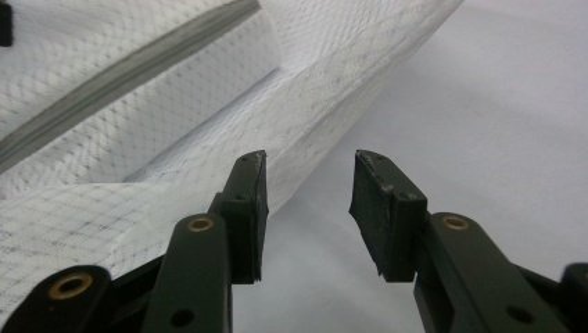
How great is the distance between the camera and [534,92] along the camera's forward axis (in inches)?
6.57

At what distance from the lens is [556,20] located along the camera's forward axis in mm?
186

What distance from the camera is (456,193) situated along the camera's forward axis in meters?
0.150

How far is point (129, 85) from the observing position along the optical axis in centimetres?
15.0

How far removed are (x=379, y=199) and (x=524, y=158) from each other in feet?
0.383

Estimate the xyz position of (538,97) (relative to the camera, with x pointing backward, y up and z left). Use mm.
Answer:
(-165, 38, -136)

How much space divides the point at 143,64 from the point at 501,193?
19.0 centimetres

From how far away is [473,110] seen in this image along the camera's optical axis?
169 mm

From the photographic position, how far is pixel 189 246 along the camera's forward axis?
0.212 ft

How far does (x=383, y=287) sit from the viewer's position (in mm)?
137

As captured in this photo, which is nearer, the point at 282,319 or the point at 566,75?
the point at 282,319

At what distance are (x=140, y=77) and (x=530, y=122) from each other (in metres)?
0.205

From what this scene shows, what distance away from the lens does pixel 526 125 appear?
0.159 meters

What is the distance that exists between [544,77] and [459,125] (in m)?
0.058

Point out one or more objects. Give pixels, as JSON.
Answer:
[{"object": "zipper", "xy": [126, 77]}, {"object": "mesh", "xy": [140, 104]}]

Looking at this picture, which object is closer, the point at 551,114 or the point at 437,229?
the point at 437,229

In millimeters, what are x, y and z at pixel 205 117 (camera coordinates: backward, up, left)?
(-182, 30, 52)

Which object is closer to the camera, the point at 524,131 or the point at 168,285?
the point at 168,285
